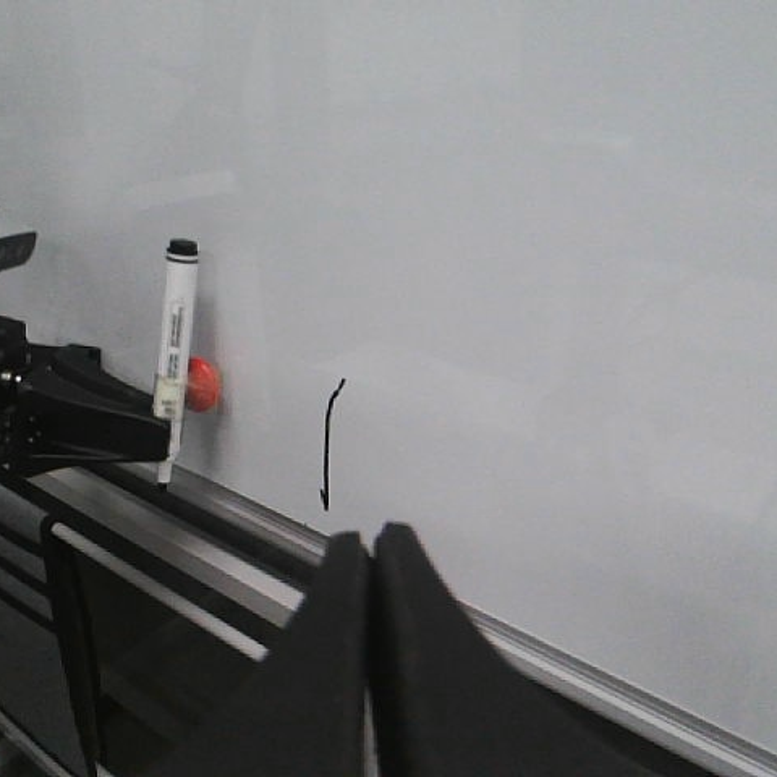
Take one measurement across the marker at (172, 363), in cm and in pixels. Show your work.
True span ≈ 12.7 cm
Opposite edges: (162, 488), (184, 239)
Span in the image = √((184 - 162)² + (488 - 239)²) = 250 px
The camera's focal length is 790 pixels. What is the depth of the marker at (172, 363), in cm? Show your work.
Depth = focal length · true span / span in the image = 790 · 12.7 / 250 = 40.1 cm
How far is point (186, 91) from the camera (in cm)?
36.4
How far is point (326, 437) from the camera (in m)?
0.380
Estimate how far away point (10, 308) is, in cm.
53.0
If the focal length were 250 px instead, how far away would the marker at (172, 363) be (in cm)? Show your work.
Depth = focal length · true span / span in the image = 250 · 12.7 / 250 = 12.7 cm
